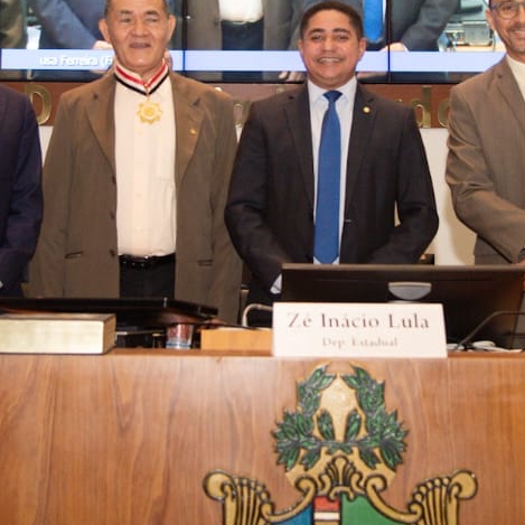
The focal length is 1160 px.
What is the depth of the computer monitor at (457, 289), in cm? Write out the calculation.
Edge pixels: (278, 300), (522, 304)
True size ≈ 36.4 cm
Size in pixels = √((522 − 278)² + (304 − 300)²) = 244 px
Distance from the camera = focal length × true size ÷ size in pixels = 1160 × 36.4 ÷ 244 = 173.0 cm
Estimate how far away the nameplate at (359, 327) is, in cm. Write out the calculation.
Edge pixels: (271, 330), (445, 330)
True size ≈ 20.6 cm
Size in pixels = 445 − 271 = 174 px
Distance from the camera = focal length × true size ÷ size in pixels = 1160 × 20.6 ÷ 174 = 137.3 cm
